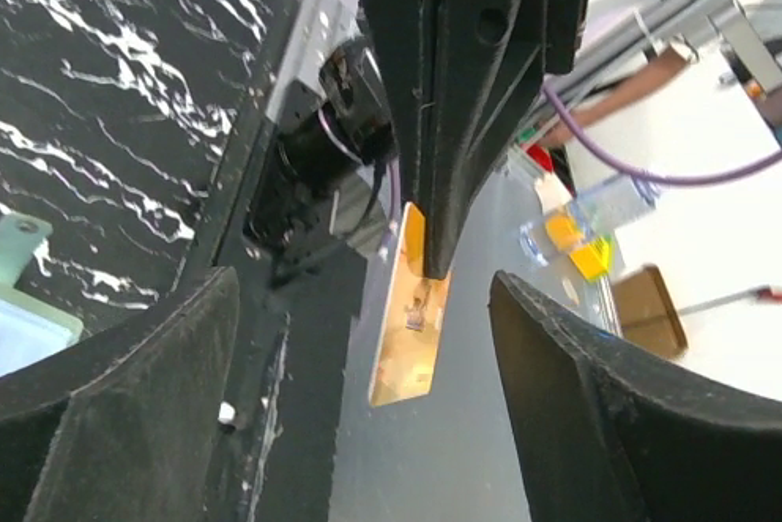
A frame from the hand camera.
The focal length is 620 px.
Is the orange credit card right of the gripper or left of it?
Right
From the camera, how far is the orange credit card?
0.189 meters
